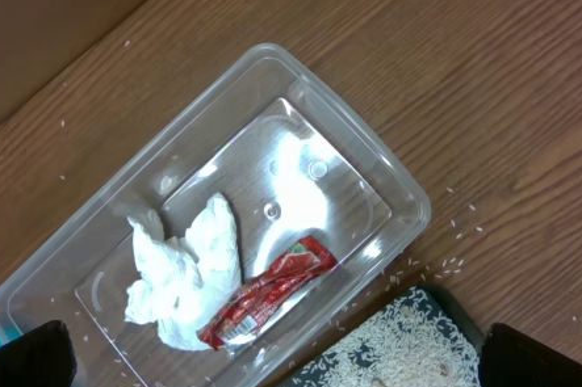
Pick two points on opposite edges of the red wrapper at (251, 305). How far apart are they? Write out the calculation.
Real span ≈ 13.1 cm
Endpoints: (207, 343), (323, 246)
Apparent span = sqrt((323 - 207)^2 + (343 - 246)^2) = 151 px
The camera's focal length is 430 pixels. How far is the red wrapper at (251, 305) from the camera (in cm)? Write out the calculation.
Distance = focal length * real span / apparent span = 430 * 13.1 / 151 = 37.3 cm
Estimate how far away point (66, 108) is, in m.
0.454
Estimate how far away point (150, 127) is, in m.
0.441
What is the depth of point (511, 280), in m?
0.389
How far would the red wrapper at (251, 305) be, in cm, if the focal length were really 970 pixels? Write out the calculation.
Distance = focal length * real span / apparent span = 970 * 13.1 / 151 = 84.2 cm
